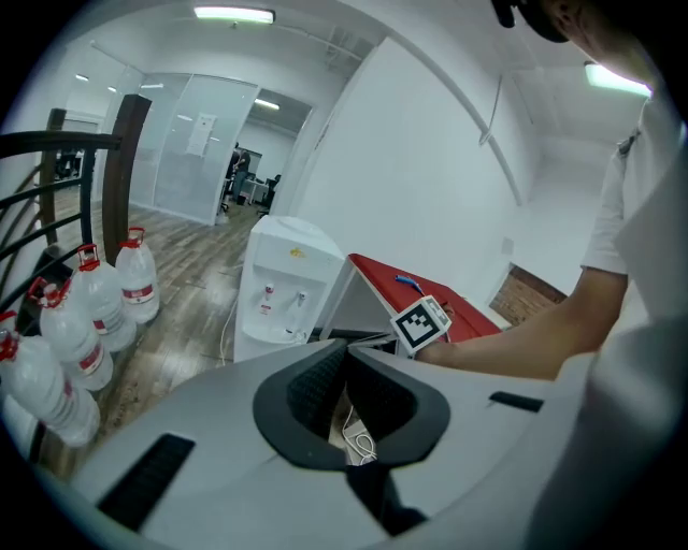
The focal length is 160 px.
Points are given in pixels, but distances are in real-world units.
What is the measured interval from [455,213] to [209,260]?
93.87 inches

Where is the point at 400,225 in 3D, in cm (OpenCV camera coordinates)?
(35.9, -31.5, 100.5)

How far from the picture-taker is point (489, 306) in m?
1.810

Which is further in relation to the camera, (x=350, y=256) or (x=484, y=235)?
(x=484, y=235)

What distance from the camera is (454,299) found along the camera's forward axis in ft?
3.655

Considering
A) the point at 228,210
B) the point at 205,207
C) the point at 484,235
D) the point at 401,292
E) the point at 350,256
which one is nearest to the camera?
the point at 401,292

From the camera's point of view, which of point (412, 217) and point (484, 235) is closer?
point (412, 217)

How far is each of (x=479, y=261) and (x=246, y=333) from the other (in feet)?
6.925

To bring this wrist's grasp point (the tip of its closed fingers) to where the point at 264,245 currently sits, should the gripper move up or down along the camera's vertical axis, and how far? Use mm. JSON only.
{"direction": "up", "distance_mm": 131}

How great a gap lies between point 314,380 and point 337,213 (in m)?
0.878

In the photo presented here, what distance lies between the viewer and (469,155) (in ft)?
2.934

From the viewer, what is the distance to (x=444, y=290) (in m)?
1.219

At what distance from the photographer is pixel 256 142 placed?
3.367 m

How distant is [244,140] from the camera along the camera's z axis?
3.239 meters

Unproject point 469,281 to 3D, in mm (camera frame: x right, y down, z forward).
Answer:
(1395, 98, 1572)

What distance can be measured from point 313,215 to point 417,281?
2.636ft

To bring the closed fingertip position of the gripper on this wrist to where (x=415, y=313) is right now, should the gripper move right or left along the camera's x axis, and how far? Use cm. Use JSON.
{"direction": "right", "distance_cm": 12.0}

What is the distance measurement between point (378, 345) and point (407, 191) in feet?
3.119

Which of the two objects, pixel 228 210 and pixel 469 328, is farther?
pixel 228 210

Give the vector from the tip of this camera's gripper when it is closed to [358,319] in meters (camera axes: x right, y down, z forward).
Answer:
(0.100, 0.327, 1.189)

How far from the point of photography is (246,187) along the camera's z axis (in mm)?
3820

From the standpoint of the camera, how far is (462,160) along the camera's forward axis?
35.57 inches

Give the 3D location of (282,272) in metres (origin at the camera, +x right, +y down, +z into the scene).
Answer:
(-0.194, -0.003, 0.480)

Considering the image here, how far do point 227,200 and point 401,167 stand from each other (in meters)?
4.372

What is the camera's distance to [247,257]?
0.427 m

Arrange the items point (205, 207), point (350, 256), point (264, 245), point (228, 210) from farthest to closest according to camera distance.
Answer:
point (228, 210) → point (205, 207) → point (350, 256) → point (264, 245)

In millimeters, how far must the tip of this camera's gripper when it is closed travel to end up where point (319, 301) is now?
482
